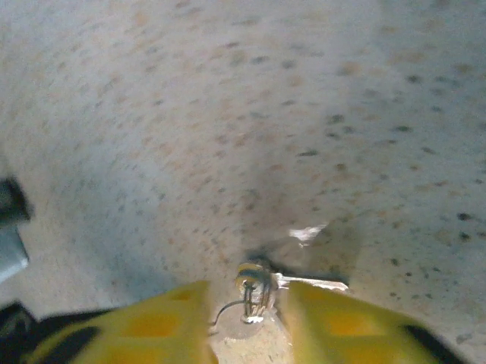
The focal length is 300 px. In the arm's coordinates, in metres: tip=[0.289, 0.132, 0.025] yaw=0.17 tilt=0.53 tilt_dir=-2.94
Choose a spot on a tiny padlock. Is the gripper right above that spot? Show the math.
Tiny padlock: pixel (254, 287)
Where the gripper would land: (268, 267)
Error right in the image ~ -0.005 m
Error up in the image ~ -0.009 m
Image right, in the arm's axes = (cos(yaw), sin(yaw)) = (cos(0.17), sin(0.17)) = (0.986, 0.169)
Image up, in the arm's axes = (-sin(yaw), cos(yaw)) = (-0.169, 0.986)
Move = error right * image right + error up * image up = -0.005 * (0.986, 0.169) + (-0.009) * (-0.169, 0.986) = (-0.003, -0.010) m
Target = tip + move = (0.289, 0.132) + (-0.003, -0.010) = (0.286, 0.122) m
Distance to move = sqrt((-0.003)**2 + (-0.010)**2) = 0.010 m
Lined up (within 0.02 m)? 0.010 < 0.02, so yes
